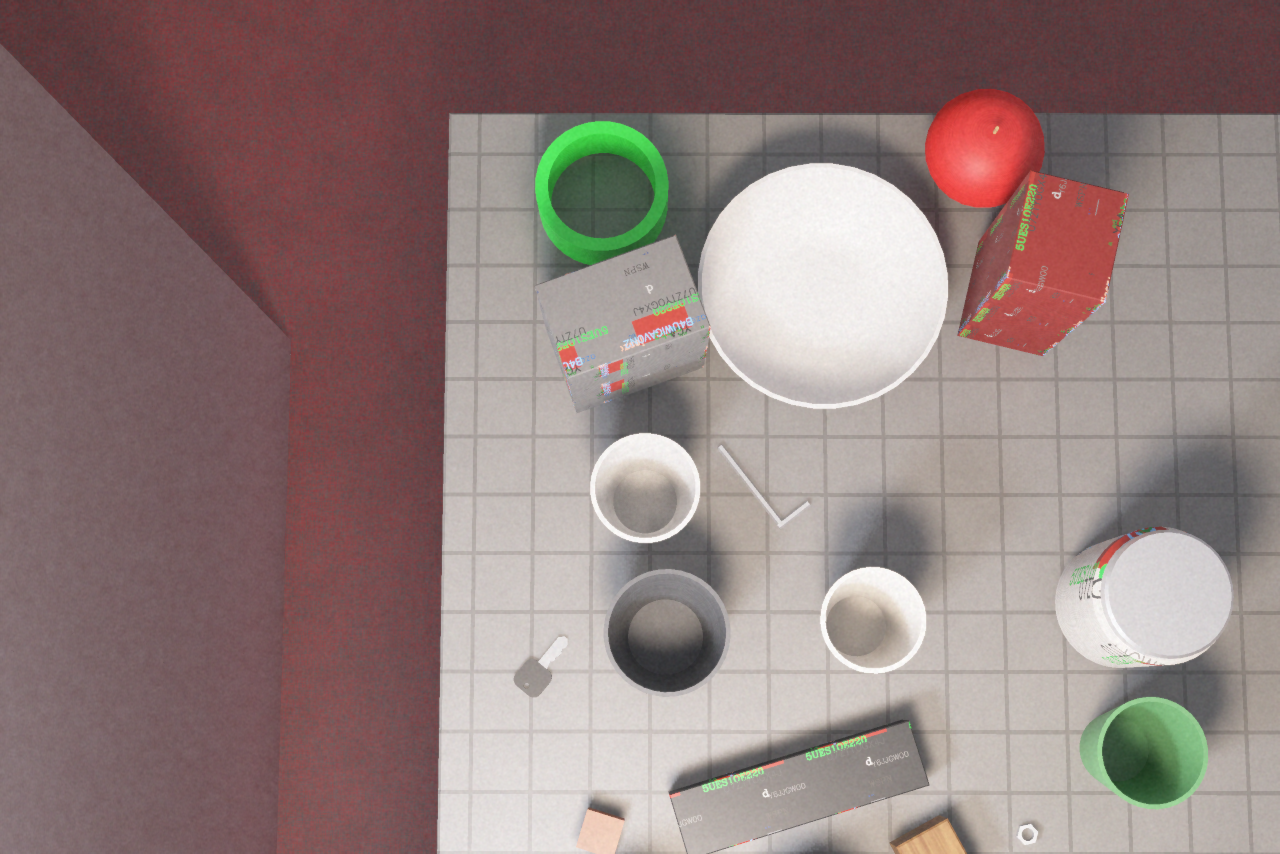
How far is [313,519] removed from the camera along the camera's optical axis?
228.3 cm

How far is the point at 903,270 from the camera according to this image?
1.347m

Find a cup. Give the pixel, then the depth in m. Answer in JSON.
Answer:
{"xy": [1146, 752], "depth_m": 1.311}

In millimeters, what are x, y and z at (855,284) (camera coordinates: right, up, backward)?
(155, 103, -1359)

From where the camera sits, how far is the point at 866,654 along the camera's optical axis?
1.320 m

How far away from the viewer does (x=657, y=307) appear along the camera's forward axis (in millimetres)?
1208

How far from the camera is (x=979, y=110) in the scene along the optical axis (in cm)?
130.5

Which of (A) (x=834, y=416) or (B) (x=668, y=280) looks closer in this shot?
(B) (x=668, y=280)

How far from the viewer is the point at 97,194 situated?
1494 millimetres

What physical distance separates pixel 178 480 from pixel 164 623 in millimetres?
137

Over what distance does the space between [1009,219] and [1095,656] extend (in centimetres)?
30.7

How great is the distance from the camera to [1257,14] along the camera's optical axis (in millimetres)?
2372

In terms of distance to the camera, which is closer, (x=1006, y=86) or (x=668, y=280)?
(x=668, y=280)

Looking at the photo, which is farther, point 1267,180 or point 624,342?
point 1267,180

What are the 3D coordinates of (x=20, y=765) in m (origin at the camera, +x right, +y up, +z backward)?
(-0.431, -0.235, -1.311)

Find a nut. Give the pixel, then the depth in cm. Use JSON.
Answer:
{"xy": [1020, 834], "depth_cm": 130.0}

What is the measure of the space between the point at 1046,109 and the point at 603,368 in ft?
4.297

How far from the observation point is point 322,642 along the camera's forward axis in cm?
226.1

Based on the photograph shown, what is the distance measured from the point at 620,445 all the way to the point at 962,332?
270mm
